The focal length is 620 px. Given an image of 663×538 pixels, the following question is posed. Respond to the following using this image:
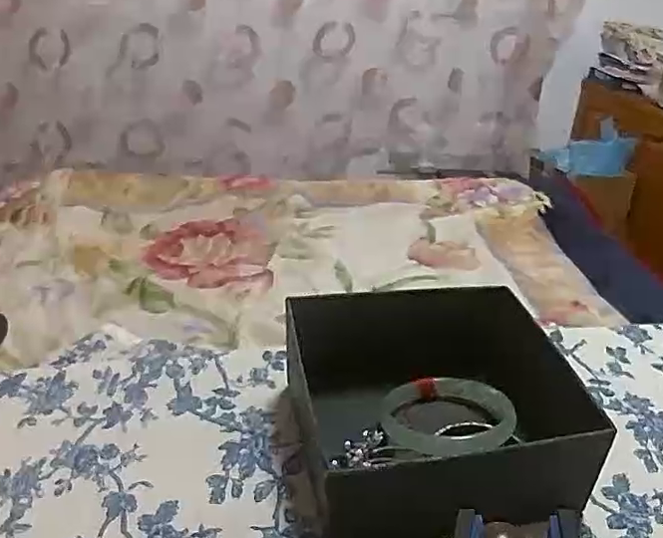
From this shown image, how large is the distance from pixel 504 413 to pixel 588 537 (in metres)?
0.079

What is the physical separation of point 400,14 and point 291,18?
14.38 inches

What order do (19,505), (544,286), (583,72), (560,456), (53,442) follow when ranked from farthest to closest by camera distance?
(583,72)
(544,286)
(53,442)
(19,505)
(560,456)

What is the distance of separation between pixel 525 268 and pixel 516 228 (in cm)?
17.5

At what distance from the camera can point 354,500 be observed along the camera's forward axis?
0.224 metres

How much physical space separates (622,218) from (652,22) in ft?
3.008

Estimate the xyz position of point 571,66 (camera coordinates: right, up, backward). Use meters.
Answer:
(0.867, 0.814, -2.160)

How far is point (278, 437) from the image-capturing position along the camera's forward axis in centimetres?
31.3

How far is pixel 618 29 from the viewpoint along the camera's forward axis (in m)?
2.045

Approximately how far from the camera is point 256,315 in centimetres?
93.9

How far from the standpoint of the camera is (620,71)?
79.62 inches

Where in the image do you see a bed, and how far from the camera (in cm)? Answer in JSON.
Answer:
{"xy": [239, 247], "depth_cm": 116.8}

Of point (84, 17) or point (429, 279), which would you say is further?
point (84, 17)

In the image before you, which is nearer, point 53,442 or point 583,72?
point 53,442

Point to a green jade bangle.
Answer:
(451, 418)

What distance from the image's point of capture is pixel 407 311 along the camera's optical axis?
1.104 ft

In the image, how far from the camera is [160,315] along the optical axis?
0.932m

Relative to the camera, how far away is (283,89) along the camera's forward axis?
6.719 ft

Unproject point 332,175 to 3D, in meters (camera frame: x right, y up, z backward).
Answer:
(-0.006, 0.336, -2.223)
